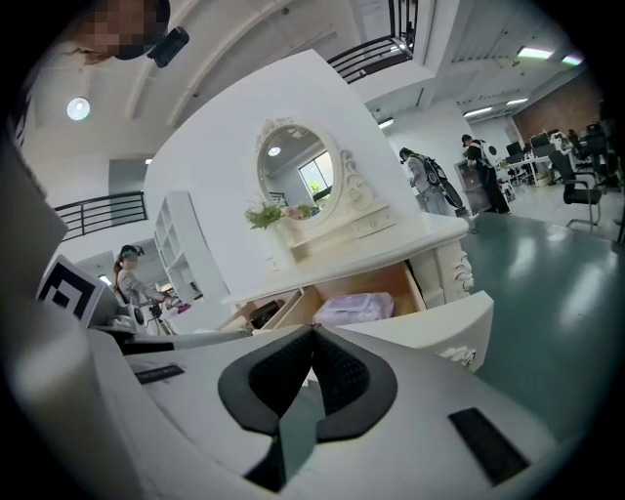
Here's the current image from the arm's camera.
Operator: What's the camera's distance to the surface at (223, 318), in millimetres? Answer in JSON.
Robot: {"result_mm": 1196}
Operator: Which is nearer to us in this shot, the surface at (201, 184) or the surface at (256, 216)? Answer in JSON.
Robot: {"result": "surface at (256, 216)"}
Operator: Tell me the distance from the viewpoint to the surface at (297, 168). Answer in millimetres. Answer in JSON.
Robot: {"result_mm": 780}
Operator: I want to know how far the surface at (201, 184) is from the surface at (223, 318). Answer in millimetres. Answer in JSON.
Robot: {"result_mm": 1291}
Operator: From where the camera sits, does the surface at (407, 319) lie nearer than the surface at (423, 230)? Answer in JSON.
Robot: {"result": true}
